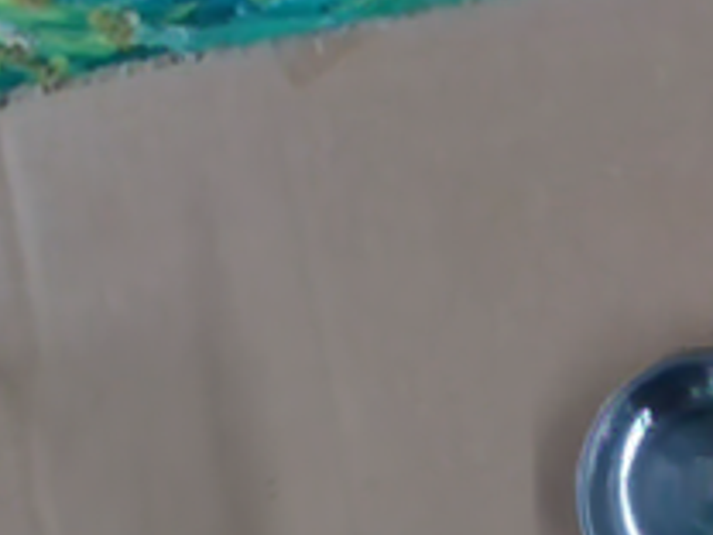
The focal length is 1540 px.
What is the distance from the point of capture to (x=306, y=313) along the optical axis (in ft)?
1.451

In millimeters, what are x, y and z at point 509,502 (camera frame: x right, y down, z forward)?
(42, 65, 429)

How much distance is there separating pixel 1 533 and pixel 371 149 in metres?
0.149

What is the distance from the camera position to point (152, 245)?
452 millimetres

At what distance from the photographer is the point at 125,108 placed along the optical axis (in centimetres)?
45.6

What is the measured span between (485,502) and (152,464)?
94 millimetres

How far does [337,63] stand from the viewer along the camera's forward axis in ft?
1.450

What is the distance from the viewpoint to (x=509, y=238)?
0.430 m

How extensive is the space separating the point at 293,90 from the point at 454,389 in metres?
0.095

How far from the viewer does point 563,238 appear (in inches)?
16.81

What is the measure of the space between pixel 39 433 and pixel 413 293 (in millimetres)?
112

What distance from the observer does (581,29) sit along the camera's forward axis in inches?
16.85

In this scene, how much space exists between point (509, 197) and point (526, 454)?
2.82 inches

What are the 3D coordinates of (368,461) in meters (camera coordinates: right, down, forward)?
(0.003, 0.054, 0.438)

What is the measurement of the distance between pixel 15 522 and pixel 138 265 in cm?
8.0

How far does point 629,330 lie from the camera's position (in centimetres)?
42.2

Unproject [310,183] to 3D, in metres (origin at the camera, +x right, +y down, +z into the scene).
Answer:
(-0.013, -0.023, 0.443)

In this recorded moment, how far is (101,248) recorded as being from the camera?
45.5 centimetres
